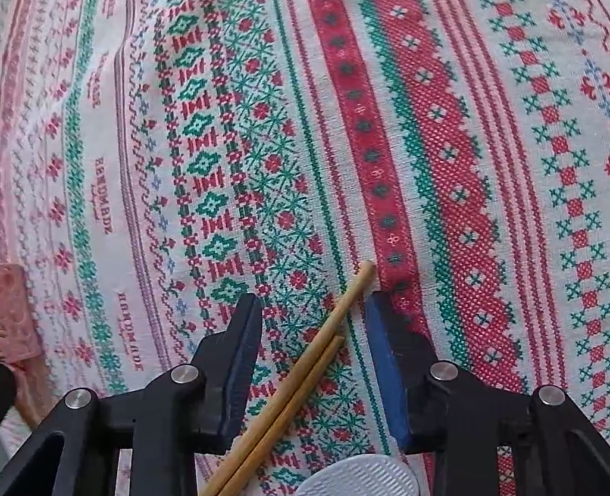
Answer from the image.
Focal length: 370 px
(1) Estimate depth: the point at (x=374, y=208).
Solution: About 127 mm.
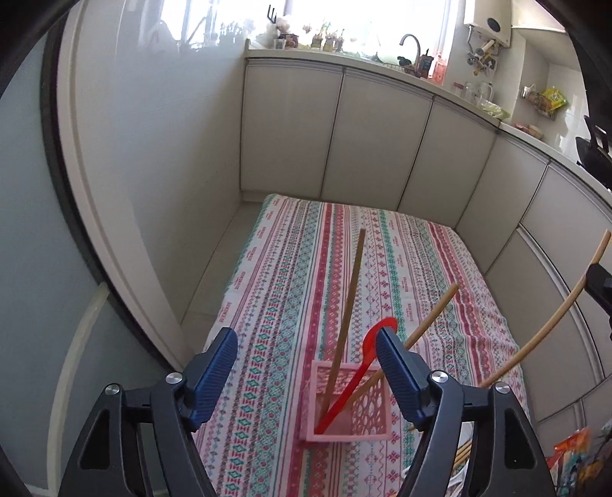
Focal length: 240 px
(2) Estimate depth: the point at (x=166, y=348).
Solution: About 330 mm.
